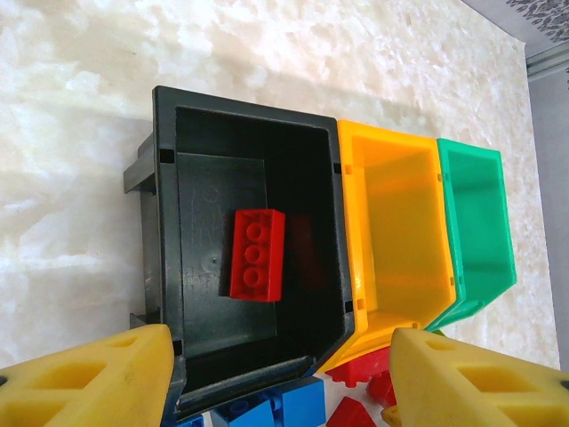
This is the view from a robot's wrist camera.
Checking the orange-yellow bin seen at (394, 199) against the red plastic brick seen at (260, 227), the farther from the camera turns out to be the orange-yellow bin.
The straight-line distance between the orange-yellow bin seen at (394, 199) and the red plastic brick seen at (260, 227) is 14.8 cm.
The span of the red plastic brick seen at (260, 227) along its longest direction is 6.4 cm.
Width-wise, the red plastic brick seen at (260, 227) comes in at 3.5 cm.
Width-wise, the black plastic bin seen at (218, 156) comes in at 12.5 cm.
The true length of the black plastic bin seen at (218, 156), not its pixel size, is 17.6 cm.
